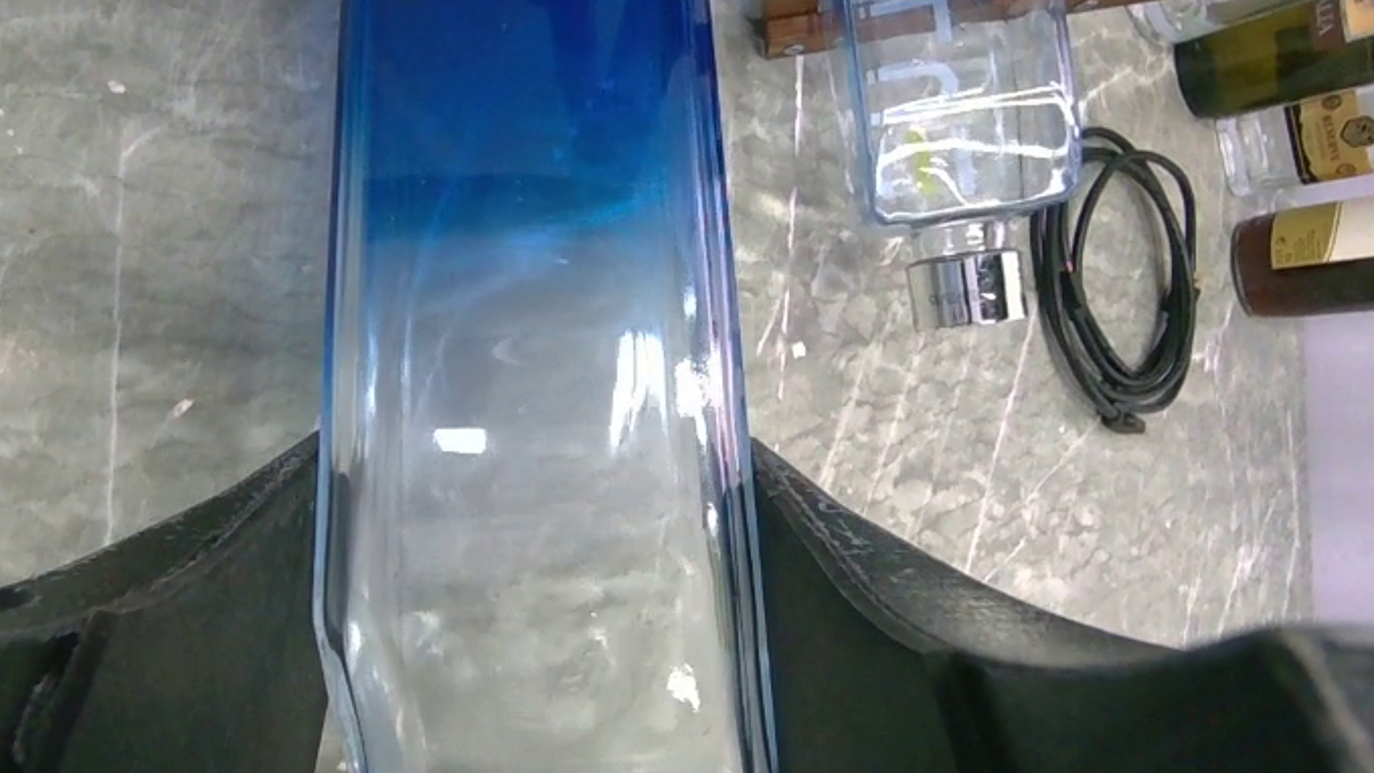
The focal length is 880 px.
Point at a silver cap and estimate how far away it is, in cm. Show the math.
Pixel: (966, 286)
Edge pixels: (963, 256), (969, 324)
Span in the image = sqrt((969 - 963)^2 + (324 - 256)^2) = 68 px
Physical span: about 2.1 cm
Depth = focal length * physical span / span in the image = 880 * 2.1 / 68 = 27.2 cm
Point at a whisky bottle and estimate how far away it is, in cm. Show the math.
Pixel: (1348, 39)
Edge pixels: (1307, 2), (1332, 90)
Span in the image = sqrt((1332 - 1307)^2 + (90 - 2)^2) = 91 px
Physical span: about 5.6 cm
Depth = focal length * physical span / span in the image = 880 * 5.6 / 91 = 54.2 cm
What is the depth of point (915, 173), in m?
0.257
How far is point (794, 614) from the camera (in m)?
0.104
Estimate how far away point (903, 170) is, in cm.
25.8
